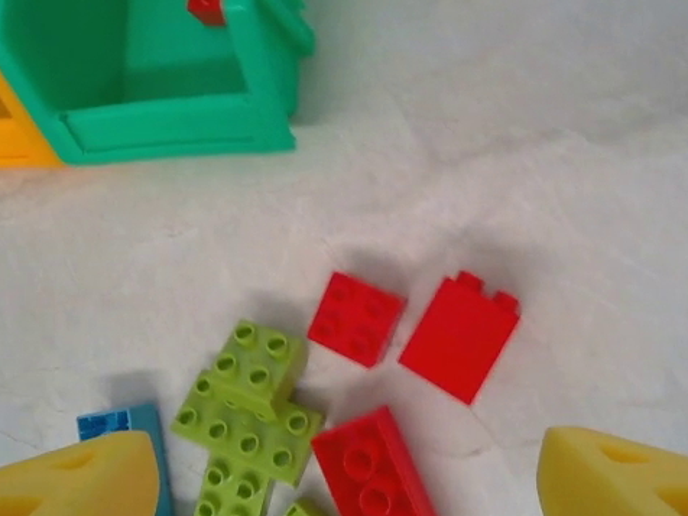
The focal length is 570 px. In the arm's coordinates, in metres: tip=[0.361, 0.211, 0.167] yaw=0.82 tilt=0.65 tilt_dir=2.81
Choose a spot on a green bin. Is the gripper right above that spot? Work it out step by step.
Green bin: at (169, 127)
Where the gripper would land: (443, 379)
Offset right in the image ≈ -0.113 m
Offset up in the image ≈ 0.105 m
Image right, in the arm's axes = (cos(yaw), sin(yaw)) = (cos(0.82), sin(0.82)) = (0.682, 0.731)
Image up, in the arm's axes = (-sin(yaw), cos(yaw)) = (-0.731, 0.682)
Move = offset right × image right + offset up × image up = -0.113 × (0.682, 0.731) + 0.105 × (-0.731, 0.682) = (-0.154, -0.011) m
Goal = tip + move = (0.361, 0.211) + (-0.154, -0.011) = (0.207, 0.200) m
Distance to move = √((-0.154)² + (-0.011)²) = 0.154 m
Lined up (within 0.02 m)? 0.154 ≥ 0.02, so no
